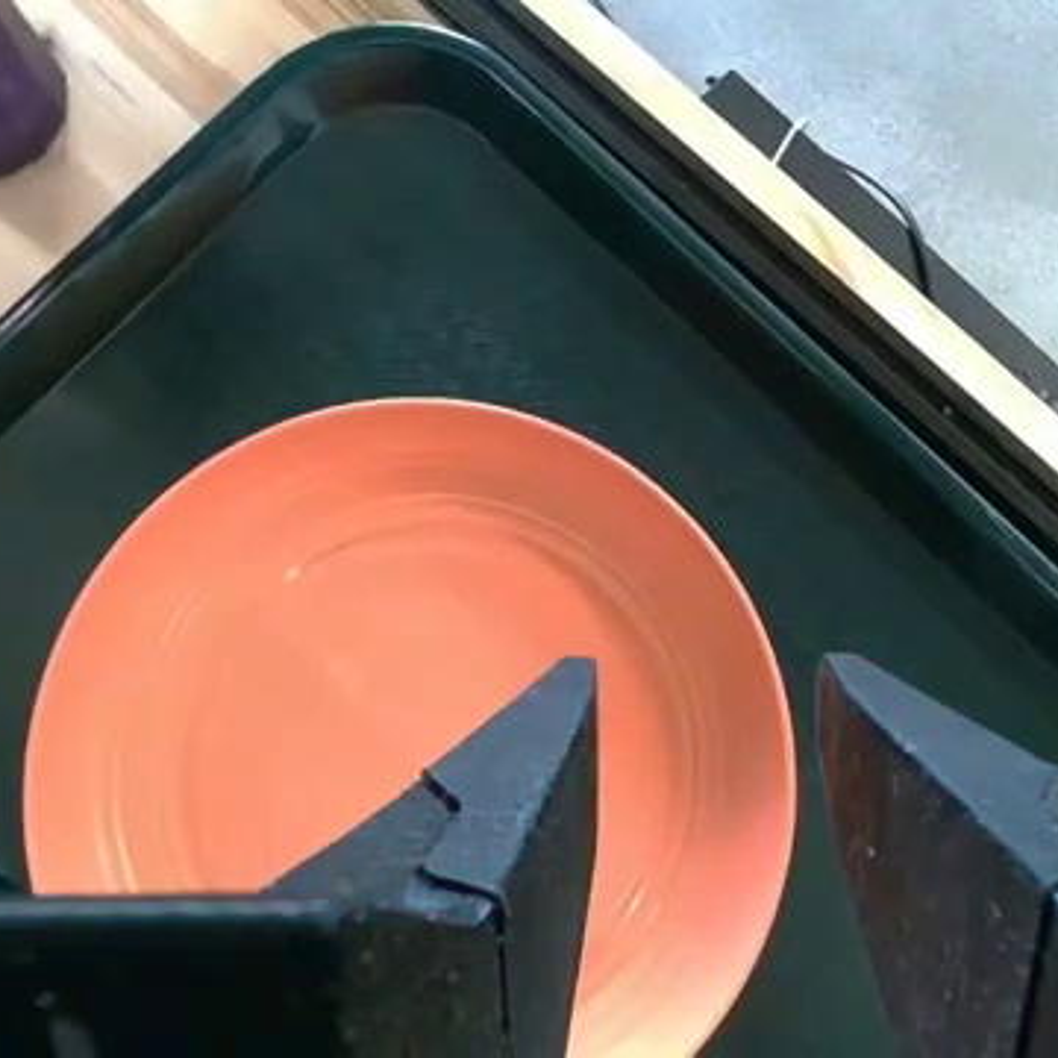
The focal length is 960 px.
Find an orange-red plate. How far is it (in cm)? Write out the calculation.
Position in the image: (412, 545)
Opposite edges: (84, 594), (791, 807)
Span in pixels = √((791 - 84)² + (807 - 594)²) = 738 px
Real span ≈ 24.2 cm
Depth = focal length × real span / span in pixels = 960 × 24.2 / 738 = 31.5 cm
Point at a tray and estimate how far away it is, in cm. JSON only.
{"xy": [392, 239], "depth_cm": 36.2}
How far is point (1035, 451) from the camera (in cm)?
33.9
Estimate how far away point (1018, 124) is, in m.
1.240
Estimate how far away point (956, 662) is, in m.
0.344
